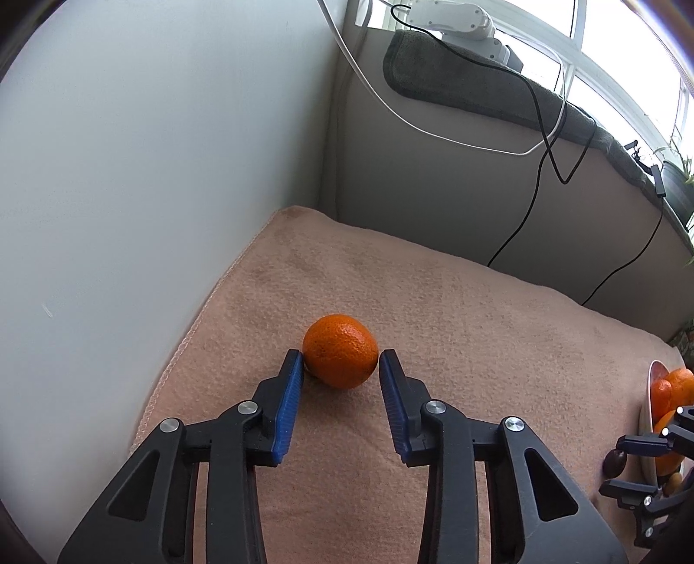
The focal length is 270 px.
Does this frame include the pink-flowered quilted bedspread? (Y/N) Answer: N
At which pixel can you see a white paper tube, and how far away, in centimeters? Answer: I'd need a view that shows the white paper tube, and this one doesn't.
